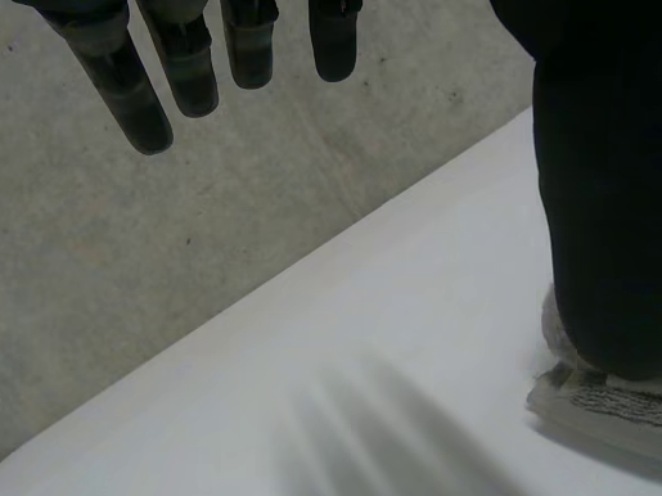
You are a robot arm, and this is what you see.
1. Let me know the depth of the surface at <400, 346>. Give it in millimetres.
~348 mm.
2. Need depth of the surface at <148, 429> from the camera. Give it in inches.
~17.6 in.
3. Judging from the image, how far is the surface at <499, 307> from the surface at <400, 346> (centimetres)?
~7.2 cm.
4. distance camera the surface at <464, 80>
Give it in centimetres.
~72.4 cm.
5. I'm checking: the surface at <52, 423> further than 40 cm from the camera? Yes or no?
Yes.
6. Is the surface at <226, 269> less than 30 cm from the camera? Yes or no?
No.
